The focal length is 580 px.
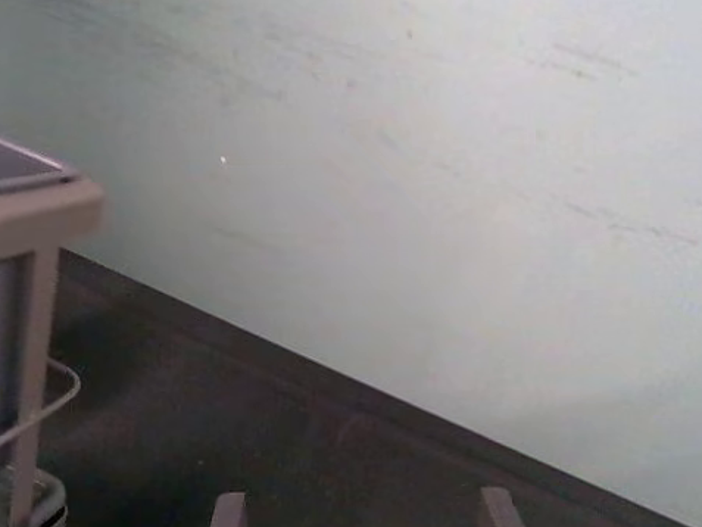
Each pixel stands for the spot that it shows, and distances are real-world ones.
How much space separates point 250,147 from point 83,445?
49.5 cm

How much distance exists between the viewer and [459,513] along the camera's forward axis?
0.348m

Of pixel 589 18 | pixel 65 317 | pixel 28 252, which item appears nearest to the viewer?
pixel 28 252

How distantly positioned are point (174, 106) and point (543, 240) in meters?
0.482

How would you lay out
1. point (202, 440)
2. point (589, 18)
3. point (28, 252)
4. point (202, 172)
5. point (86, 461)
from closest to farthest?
point (28, 252), point (86, 461), point (202, 440), point (589, 18), point (202, 172)

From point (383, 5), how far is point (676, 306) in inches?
18.23

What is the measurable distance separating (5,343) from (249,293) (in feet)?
1.995

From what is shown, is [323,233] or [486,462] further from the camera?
[323,233]

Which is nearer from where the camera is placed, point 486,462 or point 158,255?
point 486,462

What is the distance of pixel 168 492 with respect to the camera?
28.8 centimetres

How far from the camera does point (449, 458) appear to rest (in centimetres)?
39.2

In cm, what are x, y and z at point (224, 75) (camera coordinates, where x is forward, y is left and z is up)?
(71.1, 15.4, 22.8)

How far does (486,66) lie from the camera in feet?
2.085

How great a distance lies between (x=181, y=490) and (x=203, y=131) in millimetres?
539

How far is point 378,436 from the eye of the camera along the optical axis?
388mm

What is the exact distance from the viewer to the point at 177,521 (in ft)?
0.896

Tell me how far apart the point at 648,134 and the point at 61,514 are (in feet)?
2.036

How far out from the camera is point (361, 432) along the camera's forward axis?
0.387m

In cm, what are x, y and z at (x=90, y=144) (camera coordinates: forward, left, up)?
(78.6, 35.8, 16.3)

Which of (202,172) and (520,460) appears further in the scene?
(202,172)

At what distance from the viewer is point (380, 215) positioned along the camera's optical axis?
71.2 cm

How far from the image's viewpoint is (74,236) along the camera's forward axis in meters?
0.175

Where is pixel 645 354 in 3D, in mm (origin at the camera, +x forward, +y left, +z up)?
(679, -340, -105)
